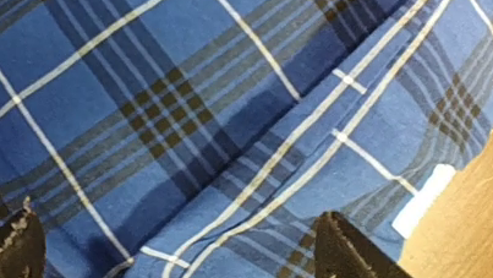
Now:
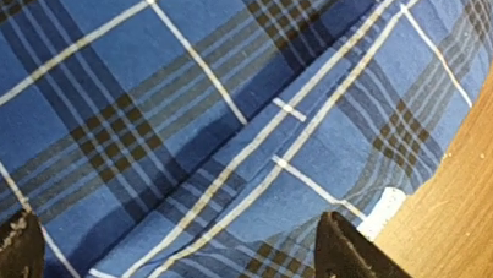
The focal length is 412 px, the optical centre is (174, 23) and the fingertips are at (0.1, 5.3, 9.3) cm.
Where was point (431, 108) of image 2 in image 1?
[482, 83]
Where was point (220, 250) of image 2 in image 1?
[275, 226]
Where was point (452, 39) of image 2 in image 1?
out of view
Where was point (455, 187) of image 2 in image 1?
out of view
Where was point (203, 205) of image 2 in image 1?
[261, 180]
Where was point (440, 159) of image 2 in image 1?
[489, 134]
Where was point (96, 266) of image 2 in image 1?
[147, 244]
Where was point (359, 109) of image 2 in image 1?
[417, 82]
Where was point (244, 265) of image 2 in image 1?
[297, 241]
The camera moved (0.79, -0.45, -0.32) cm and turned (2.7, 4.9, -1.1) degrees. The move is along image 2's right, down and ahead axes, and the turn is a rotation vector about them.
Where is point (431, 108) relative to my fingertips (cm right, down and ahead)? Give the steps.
Same point in image 1: (482, 83)
Lens distortion: too large to triangulate
Depth ≈ 22.0 cm
Right of the camera ≈ 16.1 cm
Down from the camera ≈ 5.3 cm
From the fingertips = (right, down, depth) − fingertips = (16.1, 5.3, 22.0) − (0.1, 5.3, 9.3) = (16.0, 0.0, 12.7) cm
Between the fingers? no
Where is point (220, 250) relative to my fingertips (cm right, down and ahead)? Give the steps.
Same point in image 1: (275, 226)
Lens distortion: too large to triangulate
Depth ≈ 18.2 cm
Right of the camera ≈ 2.3 cm
Down from the camera ≈ 11.2 cm
From the fingertips = (right, down, depth) − fingertips = (2.3, 11.2, 18.2) − (0.1, 5.3, 9.3) = (2.2, 5.9, 8.9) cm
Between the fingers? no
